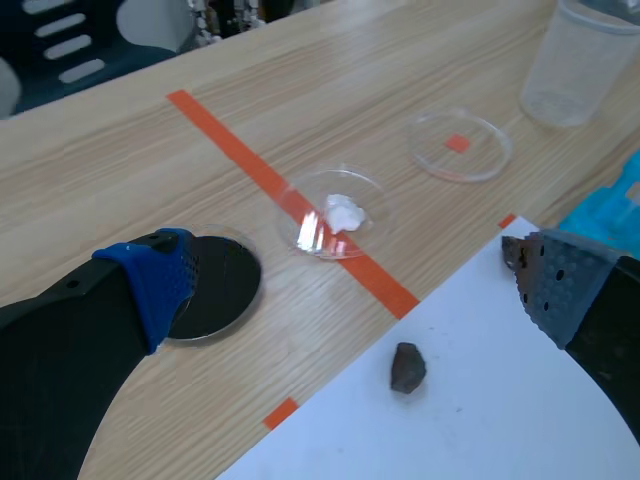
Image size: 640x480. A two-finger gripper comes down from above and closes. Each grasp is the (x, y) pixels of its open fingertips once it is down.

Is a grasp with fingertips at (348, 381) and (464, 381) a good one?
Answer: Yes

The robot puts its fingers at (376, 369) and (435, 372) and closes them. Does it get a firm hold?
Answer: Yes

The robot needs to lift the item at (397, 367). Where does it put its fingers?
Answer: [[370, 370], [440, 370]]

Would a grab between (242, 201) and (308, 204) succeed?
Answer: No

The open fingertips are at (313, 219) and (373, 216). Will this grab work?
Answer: Yes

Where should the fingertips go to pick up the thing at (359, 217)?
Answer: [[309, 215], [377, 220]]

